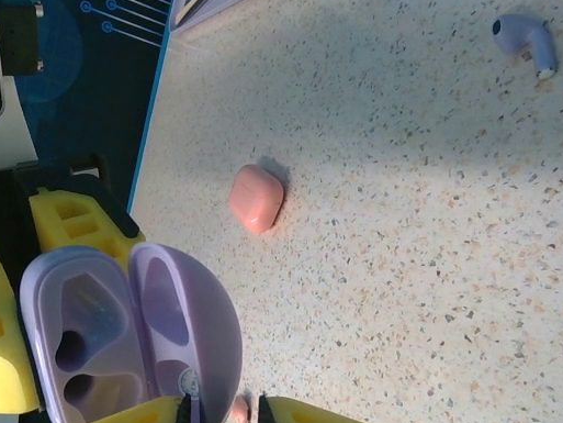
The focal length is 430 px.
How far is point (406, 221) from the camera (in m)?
0.219
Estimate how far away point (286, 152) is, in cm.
32.8
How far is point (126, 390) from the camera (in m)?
0.105
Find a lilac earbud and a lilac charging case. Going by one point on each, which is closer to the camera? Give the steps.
Lilac earbud: pixel (515, 32), depth ≈ 17.1 cm
Lilac charging case: pixel (120, 341), depth ≈ 10.2 cm
Depths: 10.2 < 17.1
Closer to the camera: lilac charging case
